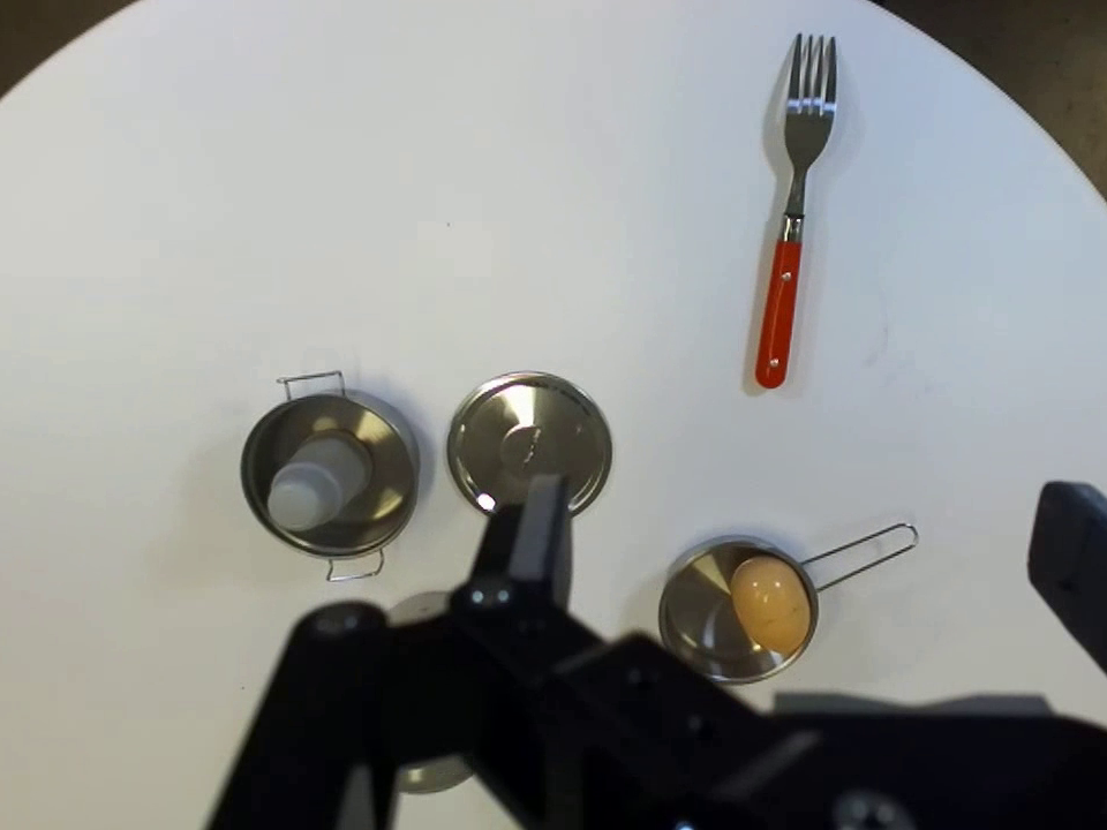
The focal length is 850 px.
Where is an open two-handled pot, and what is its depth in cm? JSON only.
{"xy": [379, 432], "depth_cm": 49.0}
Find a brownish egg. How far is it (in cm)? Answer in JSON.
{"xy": [772, 606], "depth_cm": 49.8}
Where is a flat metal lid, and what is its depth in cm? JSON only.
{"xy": [529, 415], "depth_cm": 50.5}
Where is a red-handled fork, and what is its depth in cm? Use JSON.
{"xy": [780, 304], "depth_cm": 47.9}
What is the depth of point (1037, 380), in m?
0.510
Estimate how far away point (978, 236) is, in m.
0.488
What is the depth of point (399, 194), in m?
0.474
